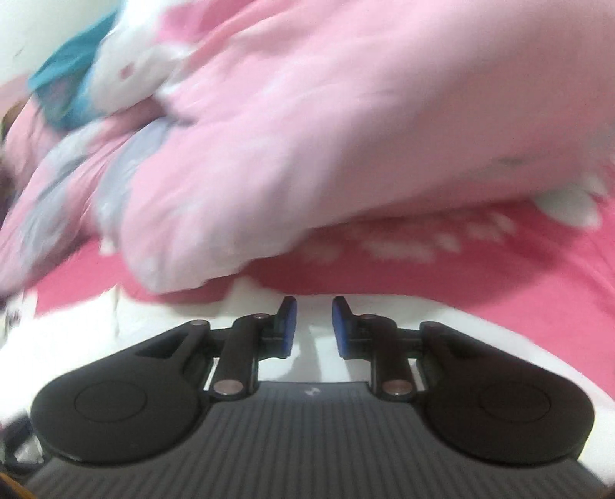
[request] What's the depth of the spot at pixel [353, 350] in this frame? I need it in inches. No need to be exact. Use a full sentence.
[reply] Relative to the camera, the spot at pixel [353, 350] sits at a depth of 3 in.
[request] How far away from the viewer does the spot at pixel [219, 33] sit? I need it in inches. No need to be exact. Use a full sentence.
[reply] From the lens, the spot at pixel [219, 33] is about 9 in away.
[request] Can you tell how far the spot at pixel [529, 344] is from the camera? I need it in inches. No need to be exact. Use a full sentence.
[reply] Along the camera's viewing axis, the spot at pixel [529, 344] is 5 in out.
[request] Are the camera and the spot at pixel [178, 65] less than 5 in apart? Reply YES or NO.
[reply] NO
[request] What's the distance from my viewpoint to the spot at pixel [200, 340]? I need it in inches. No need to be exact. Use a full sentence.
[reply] The distance between the camera and the spot at pixel [200, 340] comes out to 3 in.
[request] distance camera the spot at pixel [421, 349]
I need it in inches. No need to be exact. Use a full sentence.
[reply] The distance from the camera to the spot at pixel [421, 349] is 3 in.
